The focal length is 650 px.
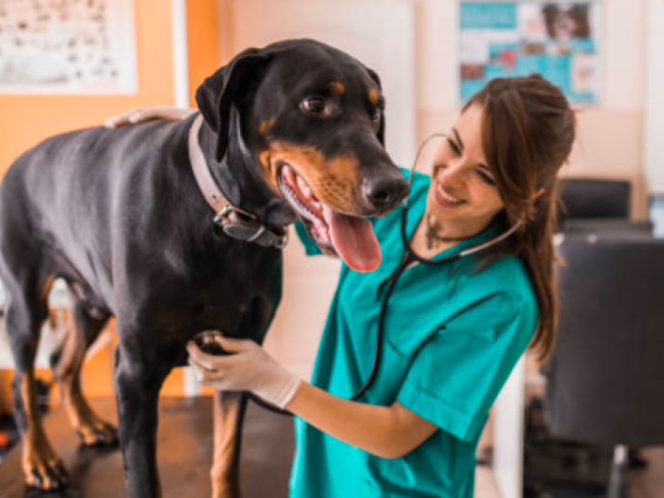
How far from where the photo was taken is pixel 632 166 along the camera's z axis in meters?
4.15

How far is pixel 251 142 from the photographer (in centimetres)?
72

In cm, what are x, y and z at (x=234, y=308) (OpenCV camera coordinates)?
(-13, 8, 84)

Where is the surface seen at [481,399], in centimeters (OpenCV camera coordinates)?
(24, 24, 103)

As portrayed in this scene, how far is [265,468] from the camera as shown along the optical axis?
1212mm

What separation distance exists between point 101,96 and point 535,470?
245 centimetres

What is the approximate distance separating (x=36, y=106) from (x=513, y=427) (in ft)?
6.65

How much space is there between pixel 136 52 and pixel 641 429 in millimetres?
1980

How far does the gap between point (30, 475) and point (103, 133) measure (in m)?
0.66

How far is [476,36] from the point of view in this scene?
13.1 ft

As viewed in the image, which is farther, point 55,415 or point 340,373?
point 55,415

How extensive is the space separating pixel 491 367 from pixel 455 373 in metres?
0.06

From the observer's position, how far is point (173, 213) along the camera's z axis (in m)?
0.80

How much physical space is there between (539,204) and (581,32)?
333 centimetres

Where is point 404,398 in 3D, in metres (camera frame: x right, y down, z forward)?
(0.12, 0.24, 1.05)

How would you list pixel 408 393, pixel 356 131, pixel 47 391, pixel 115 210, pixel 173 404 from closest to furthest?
1. pixel 356 131
2. pixel 115 210
3. pixel 408 393
4. pixel 173 404
5. pixel 47 391

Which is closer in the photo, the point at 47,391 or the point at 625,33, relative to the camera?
the point at 47,391

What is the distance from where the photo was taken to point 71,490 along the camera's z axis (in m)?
1.15

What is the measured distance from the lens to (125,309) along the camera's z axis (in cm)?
83

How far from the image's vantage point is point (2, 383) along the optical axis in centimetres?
283

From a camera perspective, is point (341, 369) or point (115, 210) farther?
point (341, 369)

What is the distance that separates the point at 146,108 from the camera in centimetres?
102

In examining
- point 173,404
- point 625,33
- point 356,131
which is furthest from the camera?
point 625,33
